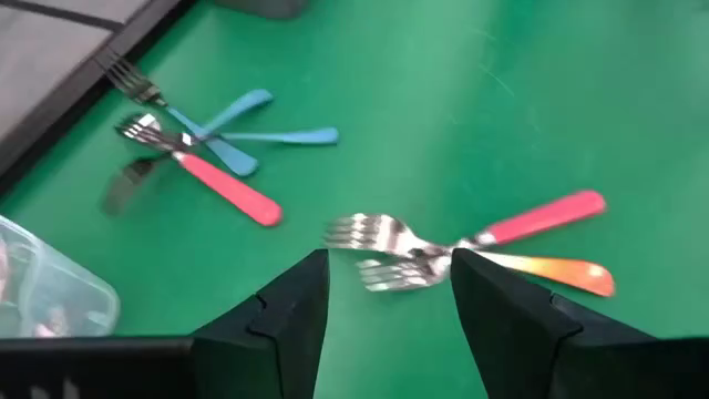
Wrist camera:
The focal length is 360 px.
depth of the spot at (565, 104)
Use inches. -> 12.8in
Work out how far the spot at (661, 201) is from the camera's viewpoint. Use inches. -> 10.7in
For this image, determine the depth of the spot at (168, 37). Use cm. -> 39.3cm
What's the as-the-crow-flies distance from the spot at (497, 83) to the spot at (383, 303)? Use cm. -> 23.6cm
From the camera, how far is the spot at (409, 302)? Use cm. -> 24.2cm
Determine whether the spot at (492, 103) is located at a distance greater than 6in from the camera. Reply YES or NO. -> YES
